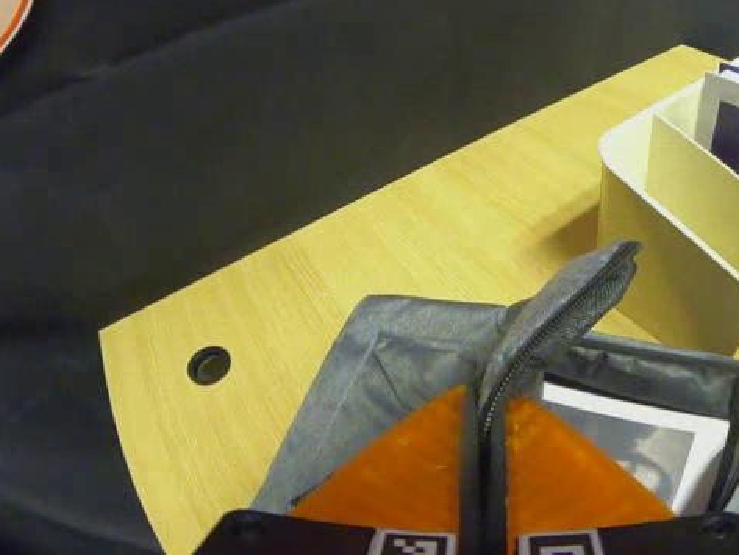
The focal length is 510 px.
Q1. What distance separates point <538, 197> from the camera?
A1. 0.589 m.

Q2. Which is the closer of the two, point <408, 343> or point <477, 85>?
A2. Point <408, 343>.

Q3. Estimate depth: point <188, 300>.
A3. 0.625 m.

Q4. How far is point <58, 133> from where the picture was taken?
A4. 0.384 m.

